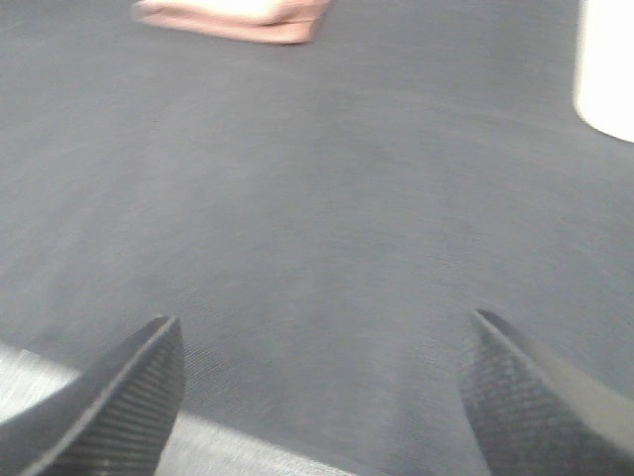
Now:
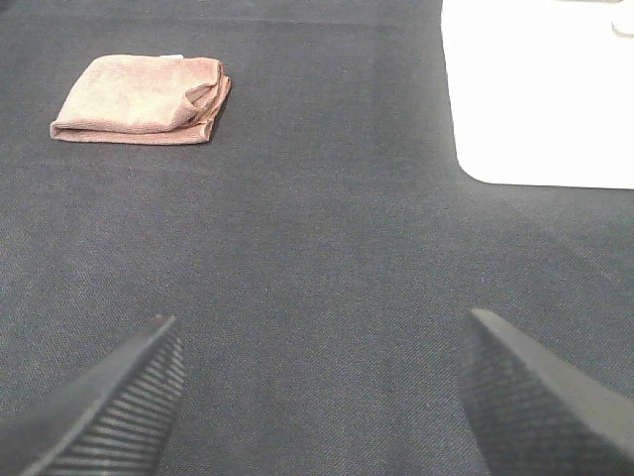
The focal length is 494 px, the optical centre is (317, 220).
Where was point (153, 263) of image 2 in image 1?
[233, 170]
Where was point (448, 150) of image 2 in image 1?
[572, 89]
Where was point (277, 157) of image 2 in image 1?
[375, 71]
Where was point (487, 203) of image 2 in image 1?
[606, 161]
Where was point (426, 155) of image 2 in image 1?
[545, 91]
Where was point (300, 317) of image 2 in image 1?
[372, 253]
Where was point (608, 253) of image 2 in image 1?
out of view
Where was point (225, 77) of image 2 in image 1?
out of view
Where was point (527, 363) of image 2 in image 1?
on the gripper
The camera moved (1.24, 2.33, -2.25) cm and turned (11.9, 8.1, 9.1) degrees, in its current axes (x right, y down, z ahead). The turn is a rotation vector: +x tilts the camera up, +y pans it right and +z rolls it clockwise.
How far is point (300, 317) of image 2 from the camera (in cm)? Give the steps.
Match in image 1: (372, 253)
Lens distortion: small
Corrected for the turn = (372, 253) rotated by (-11.9, -8.1, -9.1) degrees = (316, 354)
Disparity in y = 354 - 317 = 37 px
Pixels from centre = 354 - 220 = 134 px
Depth = (focal length · move down - pixels from centre · move ahead) / disparity = (494 · 2.33 - 134 · (-2.25)) / 37 = (1151.02 - (-301.5)) / 37 = 1452.52 / 37 = 39.3 cm
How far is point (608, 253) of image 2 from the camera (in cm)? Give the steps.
Match in image 1: out of view, so can't triangulate
Depth ≈ 41.6 cm
